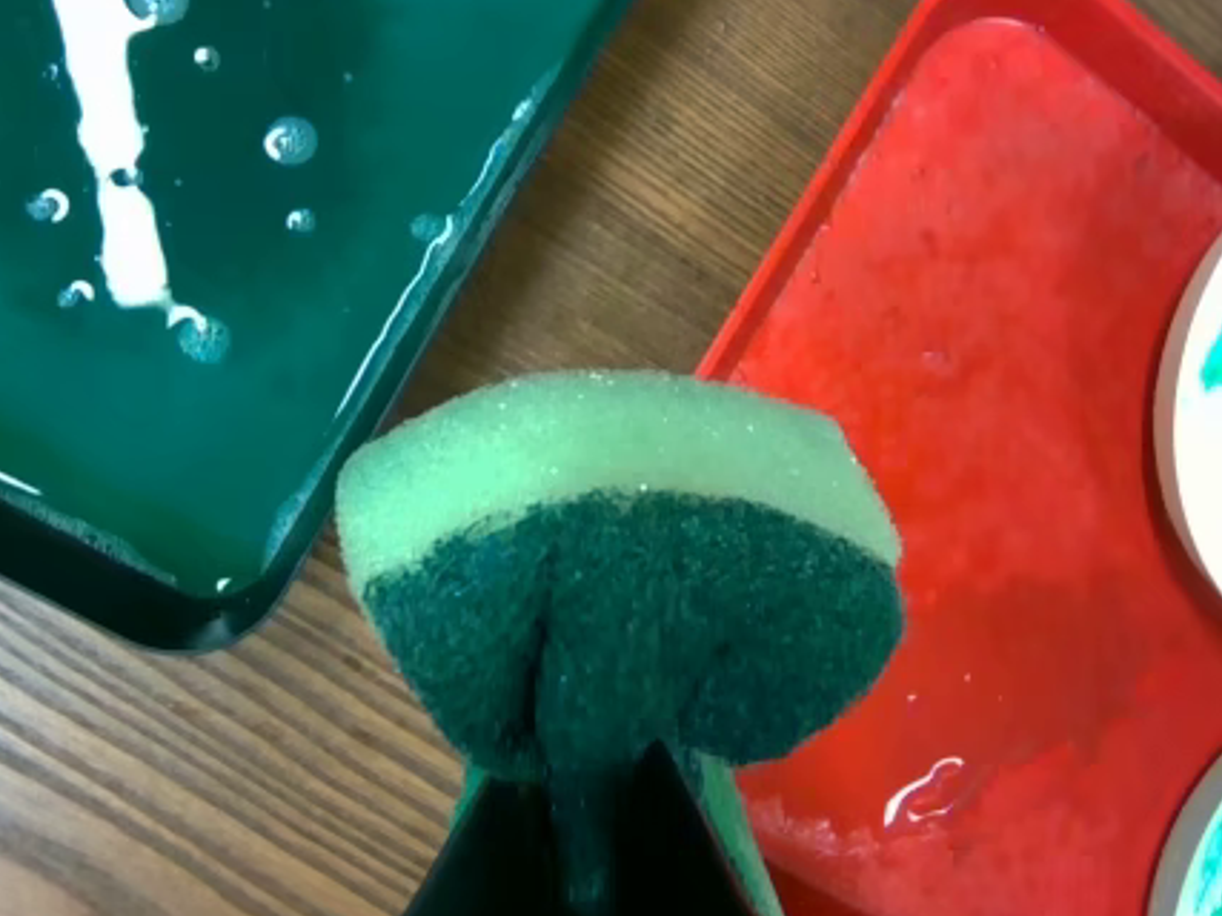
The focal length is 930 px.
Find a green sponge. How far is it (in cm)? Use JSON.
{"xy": [616, 528], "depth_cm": 7.5}
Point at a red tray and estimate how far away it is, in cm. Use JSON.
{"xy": [1048, 164], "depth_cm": 29.7}
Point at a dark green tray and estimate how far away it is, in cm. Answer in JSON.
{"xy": [101, 427], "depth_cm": 24.3}
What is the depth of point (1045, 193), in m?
0.297
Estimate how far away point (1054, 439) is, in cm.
30.1
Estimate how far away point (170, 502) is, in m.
0.247
